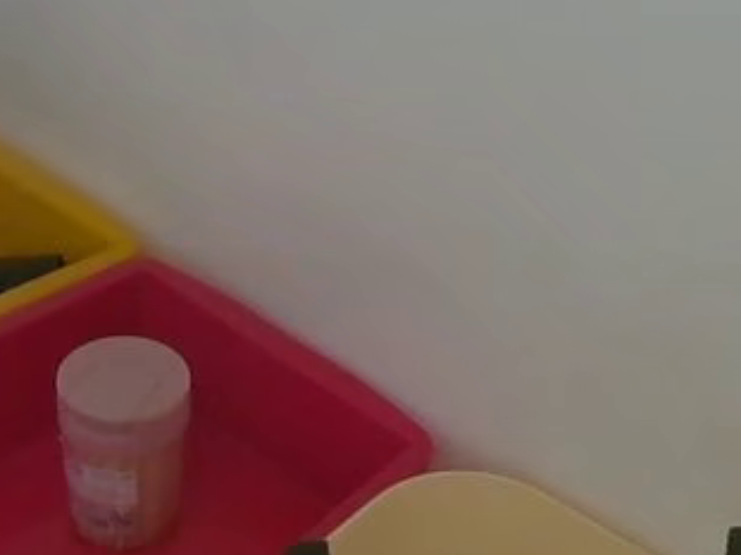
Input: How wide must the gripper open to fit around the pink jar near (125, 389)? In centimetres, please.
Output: around 4.4 centimetres
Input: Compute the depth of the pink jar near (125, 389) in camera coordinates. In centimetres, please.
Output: around 35.9 centimetres
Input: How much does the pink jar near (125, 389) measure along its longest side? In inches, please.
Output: around 3.5 inches
